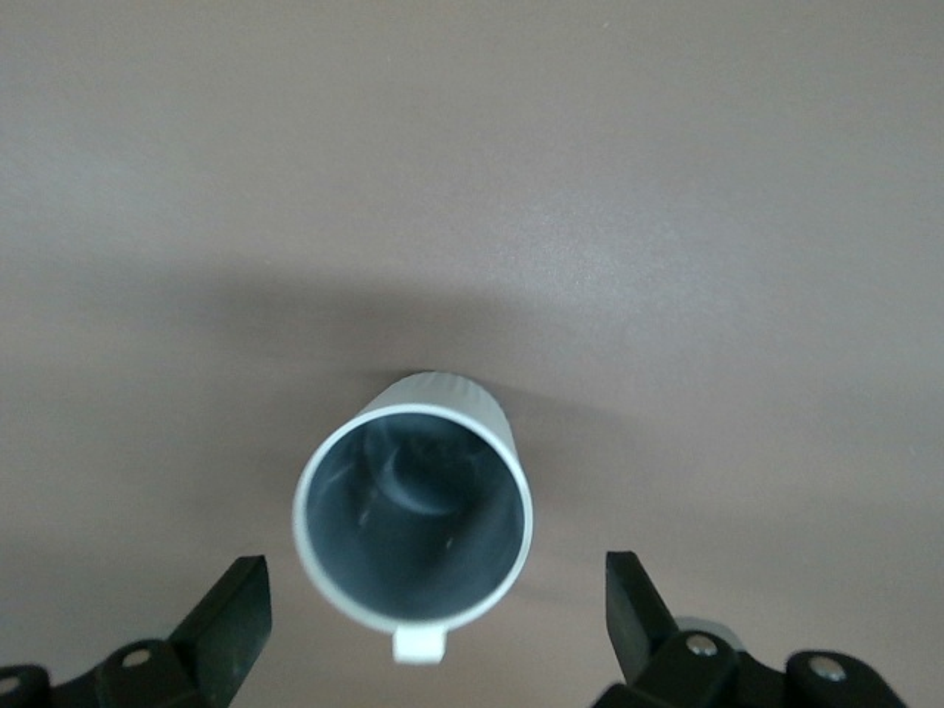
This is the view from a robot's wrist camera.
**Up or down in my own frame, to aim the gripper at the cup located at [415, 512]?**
Down

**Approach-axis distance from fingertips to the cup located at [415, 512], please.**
Approximately 0.107 meters

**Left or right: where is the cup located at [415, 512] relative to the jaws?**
Left

